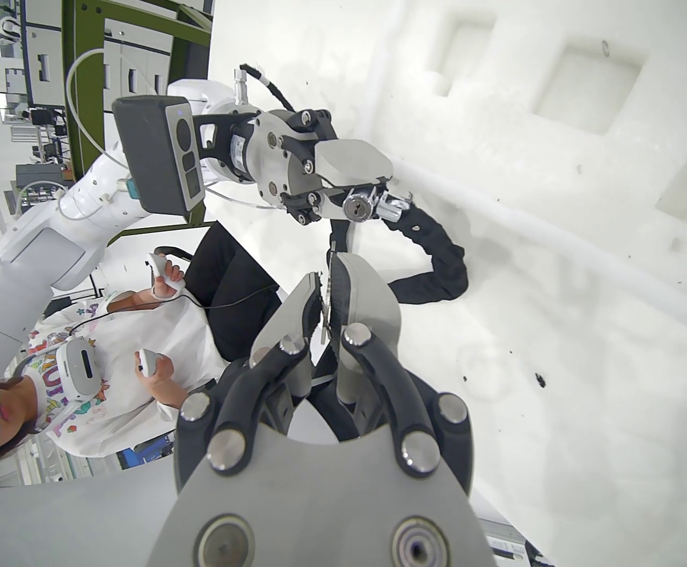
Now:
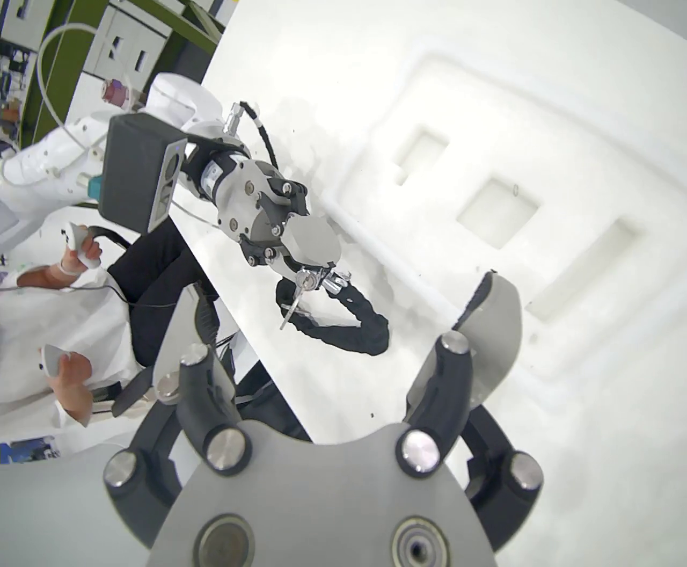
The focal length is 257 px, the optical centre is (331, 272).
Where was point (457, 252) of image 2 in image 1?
[542, 155]
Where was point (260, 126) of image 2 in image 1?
[268, 84]
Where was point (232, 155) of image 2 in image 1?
[249, 121]
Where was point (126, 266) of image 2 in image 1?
[194, 276]
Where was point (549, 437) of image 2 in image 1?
out of view
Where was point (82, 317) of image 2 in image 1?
[169, 328]
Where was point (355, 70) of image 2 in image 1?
out of view
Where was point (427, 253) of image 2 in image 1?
[500, 169]
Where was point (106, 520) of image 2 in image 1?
hidden
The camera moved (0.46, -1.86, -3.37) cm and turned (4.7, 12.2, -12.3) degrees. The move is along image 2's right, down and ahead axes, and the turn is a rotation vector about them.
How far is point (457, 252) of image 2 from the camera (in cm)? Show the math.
Same point in image 1: (542, 155)
Lens distortion: too large to triangulate
Depth by eye ≈ 23.8 cm
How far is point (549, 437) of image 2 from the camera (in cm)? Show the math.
Same point in image 1: out of view, so can't triangulate
Depth by eye ≈ 22.8 cm
